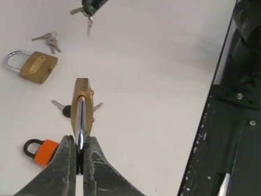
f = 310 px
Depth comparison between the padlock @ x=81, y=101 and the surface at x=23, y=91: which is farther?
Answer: surface at x=23, y=91
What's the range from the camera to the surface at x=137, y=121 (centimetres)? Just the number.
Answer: 52.9
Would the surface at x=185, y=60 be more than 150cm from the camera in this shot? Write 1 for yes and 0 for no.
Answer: 0
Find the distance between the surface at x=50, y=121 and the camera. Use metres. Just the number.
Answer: 0.514
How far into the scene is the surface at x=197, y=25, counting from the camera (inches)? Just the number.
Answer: 27.3
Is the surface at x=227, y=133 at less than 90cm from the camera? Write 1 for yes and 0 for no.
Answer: 1
